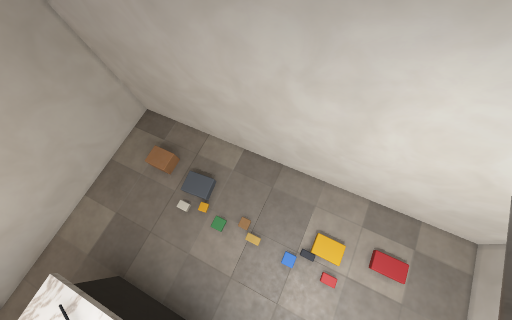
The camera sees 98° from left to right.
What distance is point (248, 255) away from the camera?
2.27 meters

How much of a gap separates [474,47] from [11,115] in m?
2.88

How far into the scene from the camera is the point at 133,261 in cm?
234.7

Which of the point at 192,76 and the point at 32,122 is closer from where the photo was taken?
the point at 192,76

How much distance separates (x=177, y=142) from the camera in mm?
2822

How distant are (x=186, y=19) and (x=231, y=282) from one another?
86.49 inches

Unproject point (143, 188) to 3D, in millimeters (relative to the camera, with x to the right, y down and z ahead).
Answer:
(-1324, 336, 2637)

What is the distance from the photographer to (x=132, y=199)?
2.60 m

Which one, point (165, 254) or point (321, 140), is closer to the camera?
point (321, 140)

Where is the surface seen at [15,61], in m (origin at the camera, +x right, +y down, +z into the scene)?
(-1.821, -0.746, 1.695)

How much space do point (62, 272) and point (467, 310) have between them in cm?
391.2

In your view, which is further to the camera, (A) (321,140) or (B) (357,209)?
(B) (357,209)

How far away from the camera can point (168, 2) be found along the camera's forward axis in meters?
1.17

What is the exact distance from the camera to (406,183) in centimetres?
172.0

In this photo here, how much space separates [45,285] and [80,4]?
6.534 ft

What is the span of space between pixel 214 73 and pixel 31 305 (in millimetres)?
2052

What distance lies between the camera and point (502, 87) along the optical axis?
813mm

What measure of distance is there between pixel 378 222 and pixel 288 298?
3.812 ft

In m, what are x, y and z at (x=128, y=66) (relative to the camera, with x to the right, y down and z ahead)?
(-1.199, -0.880, 2.107)

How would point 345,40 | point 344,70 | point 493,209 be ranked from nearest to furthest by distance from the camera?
point 345,40
point 344,70
point 493,209

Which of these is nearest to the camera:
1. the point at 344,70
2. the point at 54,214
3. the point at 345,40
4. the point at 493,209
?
the point at 345,40

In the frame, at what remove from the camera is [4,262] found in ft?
7.08

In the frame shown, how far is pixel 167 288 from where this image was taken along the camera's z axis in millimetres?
2224
